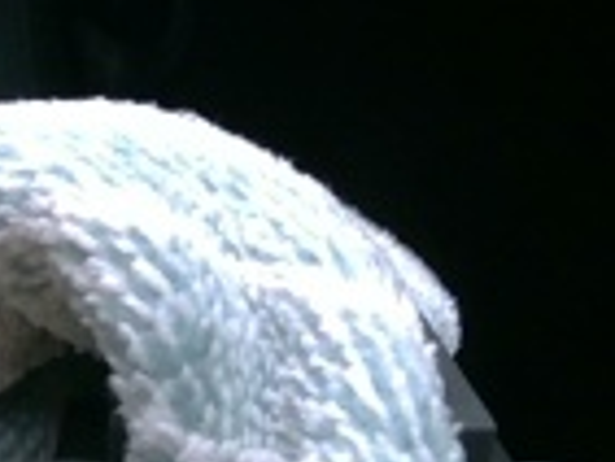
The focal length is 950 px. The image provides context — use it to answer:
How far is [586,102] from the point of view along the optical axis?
1.097 m

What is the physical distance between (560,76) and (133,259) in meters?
1.078

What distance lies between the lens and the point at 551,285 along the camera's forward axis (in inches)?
46.16

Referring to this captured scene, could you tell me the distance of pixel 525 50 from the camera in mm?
1118

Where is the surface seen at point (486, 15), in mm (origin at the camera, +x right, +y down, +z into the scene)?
(197, -243, 1135)

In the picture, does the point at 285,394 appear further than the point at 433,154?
No

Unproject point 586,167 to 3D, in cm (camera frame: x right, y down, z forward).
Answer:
(30.4, -6.8, 111.5)

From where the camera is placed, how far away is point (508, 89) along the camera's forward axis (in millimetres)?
1139

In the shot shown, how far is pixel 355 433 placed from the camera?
76 mm

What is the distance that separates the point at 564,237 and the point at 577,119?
0.447 feet

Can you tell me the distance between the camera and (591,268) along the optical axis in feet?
3.740

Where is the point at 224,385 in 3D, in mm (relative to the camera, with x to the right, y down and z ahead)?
(-7, 13, 77)

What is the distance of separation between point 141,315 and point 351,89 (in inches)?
47.06

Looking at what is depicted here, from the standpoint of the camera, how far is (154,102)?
1.433 m

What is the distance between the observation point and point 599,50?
42.27 inches

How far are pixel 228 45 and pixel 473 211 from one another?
0.417m

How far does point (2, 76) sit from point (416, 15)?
2.018 ft

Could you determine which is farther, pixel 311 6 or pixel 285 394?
pixel 311 6

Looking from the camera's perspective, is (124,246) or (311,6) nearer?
(124,246)

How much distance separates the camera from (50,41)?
1.391 metres

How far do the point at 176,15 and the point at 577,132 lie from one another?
0.587 meters
